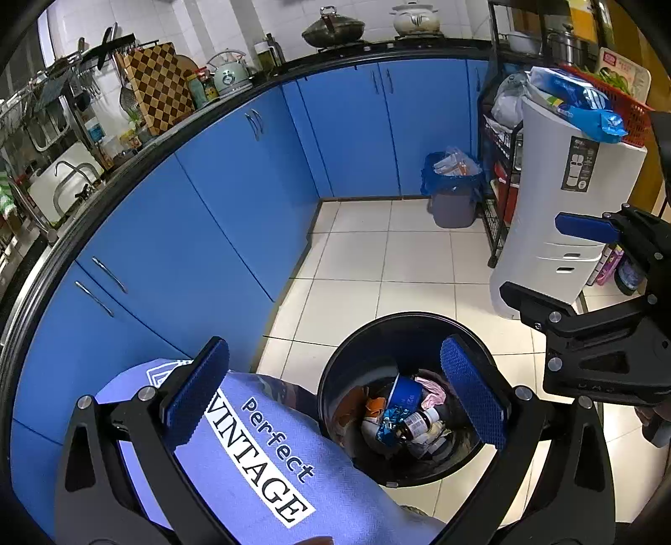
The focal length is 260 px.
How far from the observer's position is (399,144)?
1068 millimetres

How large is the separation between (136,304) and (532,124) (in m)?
0.956

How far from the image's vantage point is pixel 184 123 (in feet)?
2.117

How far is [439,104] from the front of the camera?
0.863 metres

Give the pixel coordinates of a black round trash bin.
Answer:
[336, 377]

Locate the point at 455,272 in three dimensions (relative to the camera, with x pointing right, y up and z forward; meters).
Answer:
(0.480, -0.017, 0.946)

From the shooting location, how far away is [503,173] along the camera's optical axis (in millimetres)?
655

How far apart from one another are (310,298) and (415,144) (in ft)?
2.753

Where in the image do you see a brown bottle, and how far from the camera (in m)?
[415, 424], 0.362 m

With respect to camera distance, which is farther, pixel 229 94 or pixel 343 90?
pixel 229 94

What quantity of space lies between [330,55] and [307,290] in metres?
1.186

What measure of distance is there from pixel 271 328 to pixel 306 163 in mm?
840

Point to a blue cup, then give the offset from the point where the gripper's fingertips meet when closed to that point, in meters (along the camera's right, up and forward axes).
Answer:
[405, 392], offset (0.126, -0.186, 0.278)

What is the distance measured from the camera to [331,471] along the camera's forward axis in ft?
0.543

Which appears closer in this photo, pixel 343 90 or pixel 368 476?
pixel 368 476

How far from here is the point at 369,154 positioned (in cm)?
115.8

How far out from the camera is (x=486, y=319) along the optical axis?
0.783 meters

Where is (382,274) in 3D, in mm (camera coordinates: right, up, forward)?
(195, -26, 1039)

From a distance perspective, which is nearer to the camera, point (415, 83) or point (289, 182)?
point (415, 83)

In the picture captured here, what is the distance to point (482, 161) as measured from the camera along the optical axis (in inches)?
37.17
